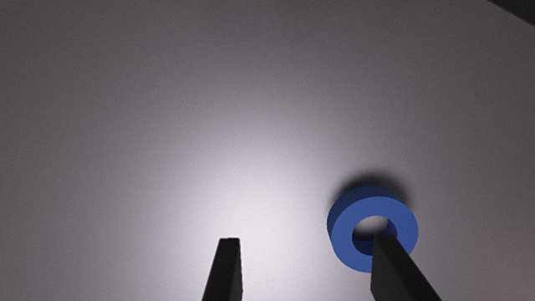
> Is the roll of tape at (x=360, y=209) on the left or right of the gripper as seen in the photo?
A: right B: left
A
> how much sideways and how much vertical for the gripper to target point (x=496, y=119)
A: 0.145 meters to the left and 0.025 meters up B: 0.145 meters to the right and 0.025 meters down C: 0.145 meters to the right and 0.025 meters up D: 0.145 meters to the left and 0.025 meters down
C
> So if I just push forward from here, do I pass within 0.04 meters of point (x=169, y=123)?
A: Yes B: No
B
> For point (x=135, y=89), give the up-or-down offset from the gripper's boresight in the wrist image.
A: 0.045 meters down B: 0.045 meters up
B
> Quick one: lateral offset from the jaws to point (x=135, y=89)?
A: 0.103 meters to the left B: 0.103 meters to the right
A
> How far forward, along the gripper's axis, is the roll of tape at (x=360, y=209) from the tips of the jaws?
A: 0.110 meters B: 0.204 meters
A
